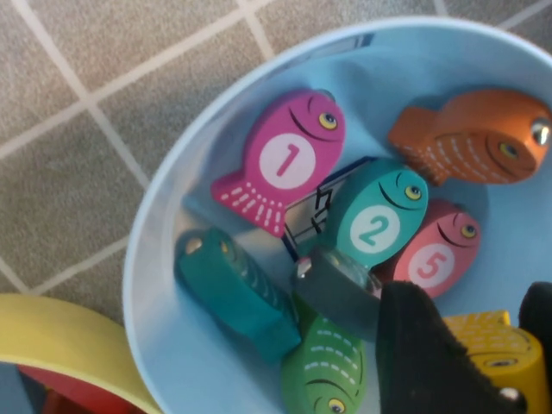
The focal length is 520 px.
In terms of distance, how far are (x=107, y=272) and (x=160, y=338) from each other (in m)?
0.04

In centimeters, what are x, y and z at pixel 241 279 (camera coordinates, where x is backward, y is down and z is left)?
(-13.7, 1.8, 1.0)

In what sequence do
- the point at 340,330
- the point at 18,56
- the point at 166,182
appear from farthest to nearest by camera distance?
the point at 340,330 → the point at 18,56 → the point at 166,182

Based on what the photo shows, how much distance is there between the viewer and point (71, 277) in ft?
0.51

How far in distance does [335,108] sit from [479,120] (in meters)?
0.03

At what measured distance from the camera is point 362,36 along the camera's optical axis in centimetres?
10.1

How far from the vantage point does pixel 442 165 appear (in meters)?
0.14

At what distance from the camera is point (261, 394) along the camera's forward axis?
0.15 meters

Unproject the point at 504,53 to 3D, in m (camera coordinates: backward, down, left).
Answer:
(-0.107, -0.032, -0.046)

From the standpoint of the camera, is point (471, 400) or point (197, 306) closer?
point (471, 400)

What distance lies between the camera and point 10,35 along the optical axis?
0.426 ft

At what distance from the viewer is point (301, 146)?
5.36 inches

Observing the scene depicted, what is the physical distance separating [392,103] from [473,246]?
4.9cm

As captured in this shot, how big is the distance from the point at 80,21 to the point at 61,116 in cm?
2.5

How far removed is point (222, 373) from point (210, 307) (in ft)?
0.06

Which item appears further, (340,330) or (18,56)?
(340,330)

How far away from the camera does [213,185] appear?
0.469 ft

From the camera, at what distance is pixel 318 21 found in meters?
0.14

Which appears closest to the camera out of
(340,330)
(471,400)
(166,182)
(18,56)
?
(471,400)

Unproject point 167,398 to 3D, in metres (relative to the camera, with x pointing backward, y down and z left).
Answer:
(-0.121, 0.043, 0.025)

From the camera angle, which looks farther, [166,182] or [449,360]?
[166,182]

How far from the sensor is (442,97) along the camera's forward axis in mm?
140

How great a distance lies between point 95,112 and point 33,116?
0.01 meters
